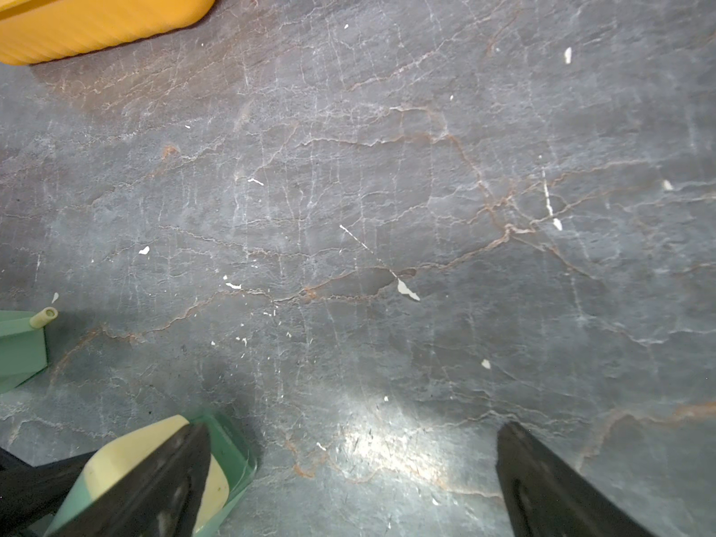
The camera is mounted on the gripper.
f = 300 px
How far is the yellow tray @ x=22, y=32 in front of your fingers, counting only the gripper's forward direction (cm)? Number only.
27.6
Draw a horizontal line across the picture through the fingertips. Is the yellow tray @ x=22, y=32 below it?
no
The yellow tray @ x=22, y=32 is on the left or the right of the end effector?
left
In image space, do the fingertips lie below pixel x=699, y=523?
no
